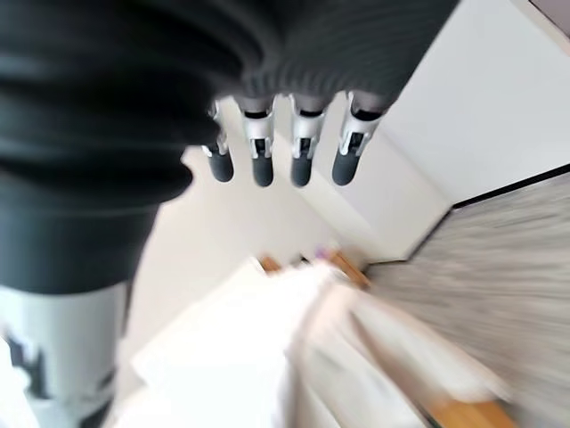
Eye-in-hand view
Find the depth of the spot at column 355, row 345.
approx. 62.4 centimetres
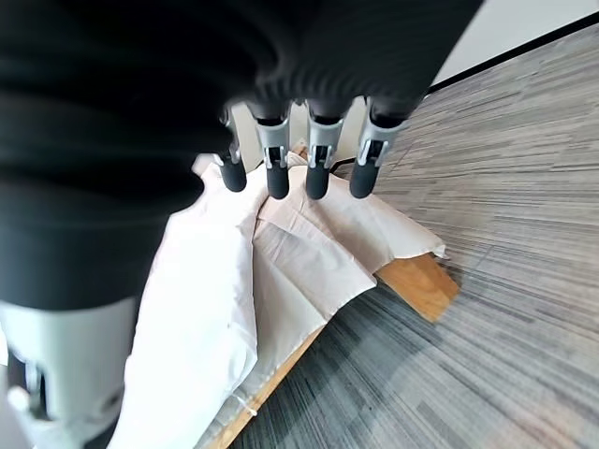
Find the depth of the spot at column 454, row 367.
approx. 69.3 centimetres
